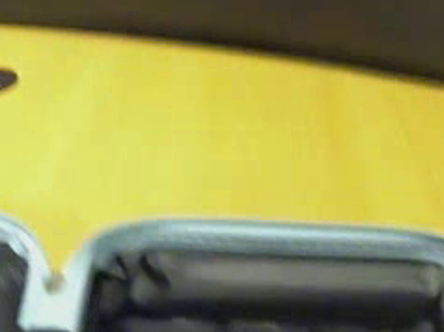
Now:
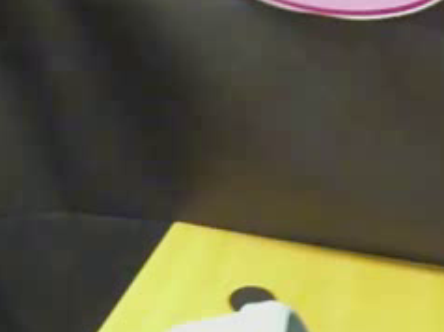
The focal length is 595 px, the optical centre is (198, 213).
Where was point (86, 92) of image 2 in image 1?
out of view
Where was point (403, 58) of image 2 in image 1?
out of view
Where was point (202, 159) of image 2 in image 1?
out of view
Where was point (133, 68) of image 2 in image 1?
out of view
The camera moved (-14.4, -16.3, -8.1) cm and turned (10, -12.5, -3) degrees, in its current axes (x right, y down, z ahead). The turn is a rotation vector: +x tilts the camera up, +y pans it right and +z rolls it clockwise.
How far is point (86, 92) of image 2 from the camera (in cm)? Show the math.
Match in image 1: out of view, so can't triangulate
Depth by eye ≈ 70.5 cm
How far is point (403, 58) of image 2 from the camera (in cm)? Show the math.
Match in image 1: out of view, so can't triangulate
Depth by eye ≈ 58.6 cm
